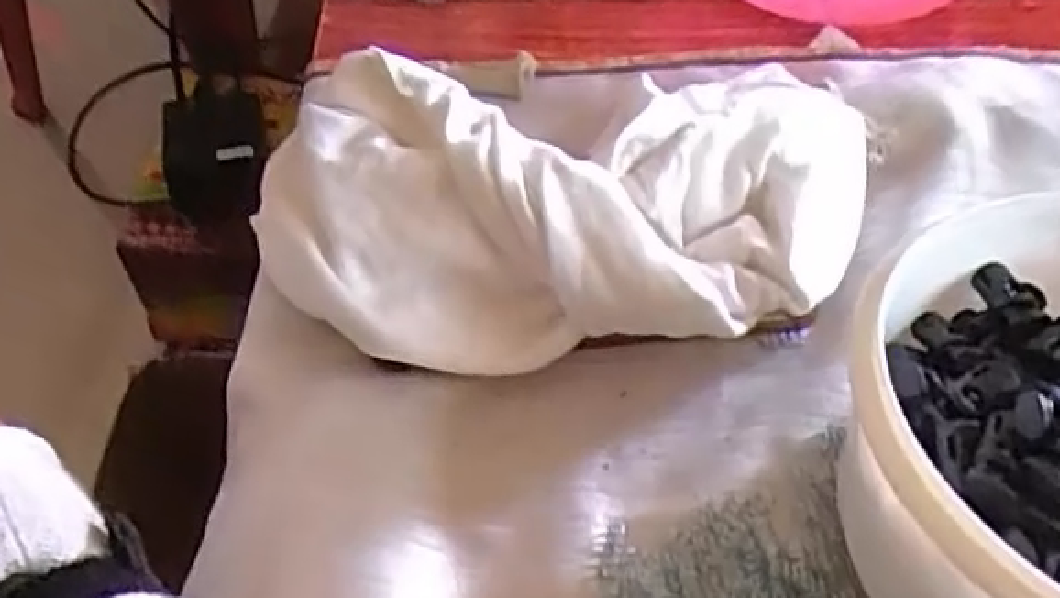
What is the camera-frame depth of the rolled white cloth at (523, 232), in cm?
37.6
